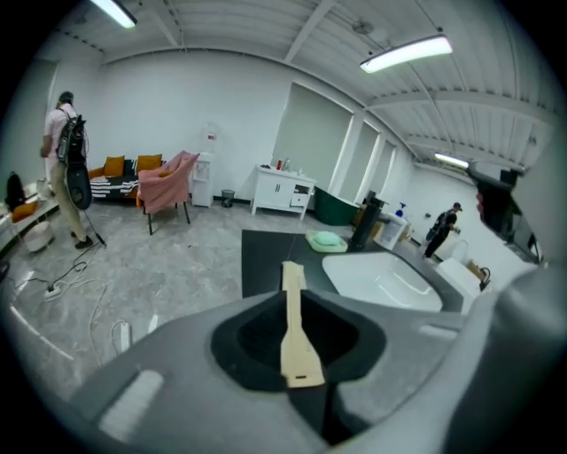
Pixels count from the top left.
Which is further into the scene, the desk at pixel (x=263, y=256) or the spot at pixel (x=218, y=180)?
the spot at pixel (x=218, y=180)

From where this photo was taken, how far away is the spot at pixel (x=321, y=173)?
approximately 276.4 cm

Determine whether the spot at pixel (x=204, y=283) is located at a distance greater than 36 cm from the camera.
yes

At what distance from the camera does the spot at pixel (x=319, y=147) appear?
approximately 246.9 cm

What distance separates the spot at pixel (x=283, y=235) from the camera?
approximately 37.3 cm

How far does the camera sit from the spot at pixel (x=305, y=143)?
approximately 234.3 cm

